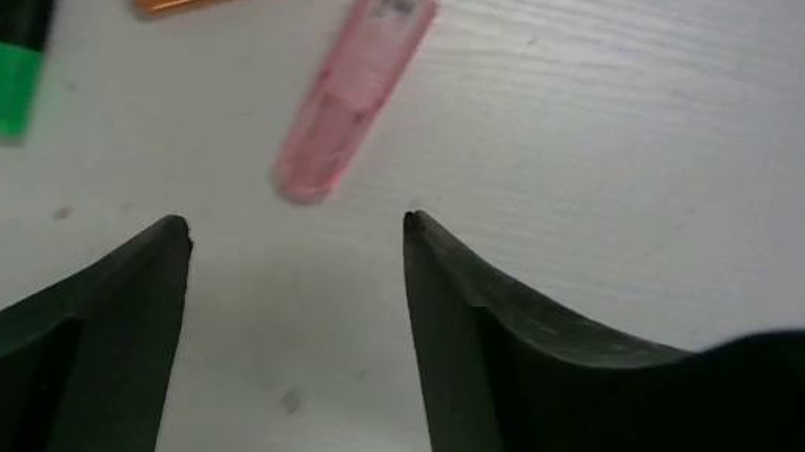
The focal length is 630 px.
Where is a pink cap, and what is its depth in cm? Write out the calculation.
Position in the image: (394, 11)
Opposite edges: (320, 71), (383, 105)
Size in pixels = √((383 − 320)² + (105 − 71)²) = 72 px
Physical size ≈ 2.5 cm
Depth = focal length × physical size ÷ size in pixels = 630 × 2.5 ÷ 72 = 21.9 cm
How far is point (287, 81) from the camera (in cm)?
22.7
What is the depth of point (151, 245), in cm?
11.9
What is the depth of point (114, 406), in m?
0.094
